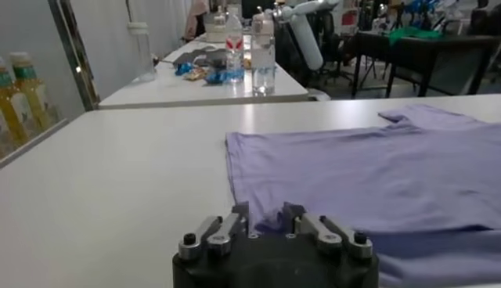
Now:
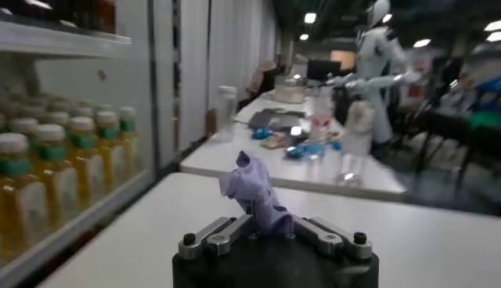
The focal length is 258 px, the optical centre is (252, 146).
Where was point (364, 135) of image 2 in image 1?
[268, 47]
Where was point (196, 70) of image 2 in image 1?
[116, 20]
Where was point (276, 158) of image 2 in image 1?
[198, 86]
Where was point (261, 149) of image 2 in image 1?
[185, 82]
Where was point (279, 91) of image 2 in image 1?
[210, 32]
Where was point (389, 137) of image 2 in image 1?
[321, 62]
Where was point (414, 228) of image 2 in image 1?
[310, 115]
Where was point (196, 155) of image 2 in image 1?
[116, 95]
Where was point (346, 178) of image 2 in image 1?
[261, 90]
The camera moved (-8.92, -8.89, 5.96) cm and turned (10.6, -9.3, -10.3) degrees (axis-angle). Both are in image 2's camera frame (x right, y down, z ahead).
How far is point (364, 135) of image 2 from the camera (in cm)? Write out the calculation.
Match in image 1: (268, 47)
Lens distortion: small
With the camera's turn undone = (268, 47) rotated by (-10.6, 9.3, 10.3) degrees = (322, 105)
Parallax in x = 322 - 364 = -42 px
Pixels from centre = 322 - 252 = 70 px
Depth = (focal length * move right - pixels from centre * move ahead) / parallax = (258 * (-8.92) - 70 * 5.96) / (-42) = (-2301.36 - 417.2) / (-42) = -2718.56 / (-42) = 64.7 cm
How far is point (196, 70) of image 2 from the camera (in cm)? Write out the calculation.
Match in image 1: (116, 20)
Lens distortion: small
With the camera's turn undone = (116, 20) rotated by (-10.6, 9.3, 10.3) degrees = (190, 65)
Parallax in x = 190 - 196 = -6 px, too small to triangulate
Depth ~ 275.4 cm
